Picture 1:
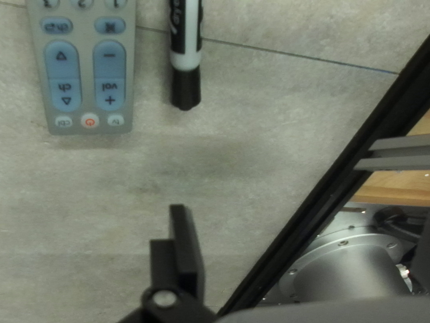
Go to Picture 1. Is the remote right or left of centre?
left
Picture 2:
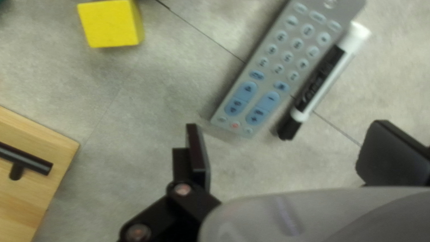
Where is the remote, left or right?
right
